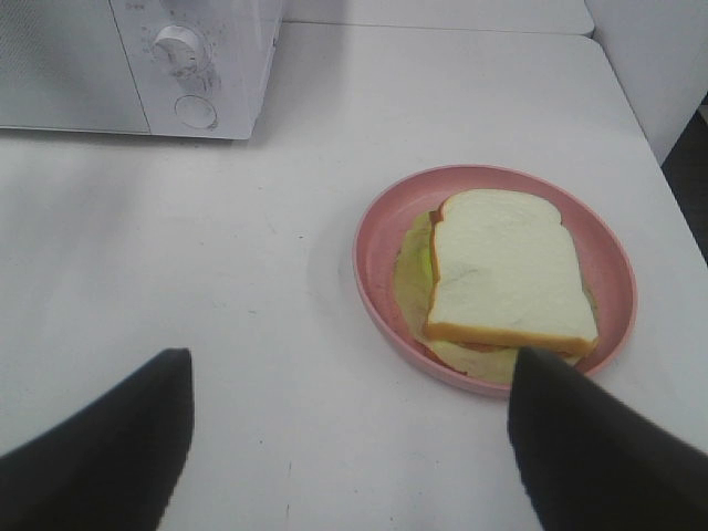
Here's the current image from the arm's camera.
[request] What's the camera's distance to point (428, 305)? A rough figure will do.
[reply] about 37 centimetres
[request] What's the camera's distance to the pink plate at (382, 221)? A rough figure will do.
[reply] about 45 centimetres
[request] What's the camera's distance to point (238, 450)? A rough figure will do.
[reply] about 35 centimetres
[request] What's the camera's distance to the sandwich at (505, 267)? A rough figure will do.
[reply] about 38 centimetres
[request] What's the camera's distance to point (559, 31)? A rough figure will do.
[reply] about 69 centimetres
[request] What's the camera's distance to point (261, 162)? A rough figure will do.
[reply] about 52 centimetres
